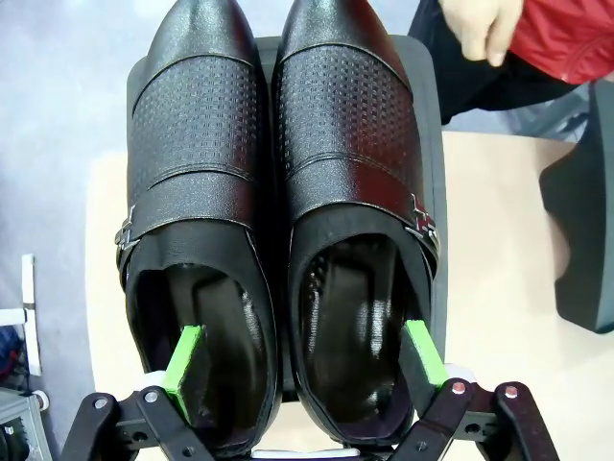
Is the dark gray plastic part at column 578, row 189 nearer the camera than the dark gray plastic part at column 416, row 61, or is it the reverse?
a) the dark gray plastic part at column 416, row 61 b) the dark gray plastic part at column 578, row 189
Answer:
a
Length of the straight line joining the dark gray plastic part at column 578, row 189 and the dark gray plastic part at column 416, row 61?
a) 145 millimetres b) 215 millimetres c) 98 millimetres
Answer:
b
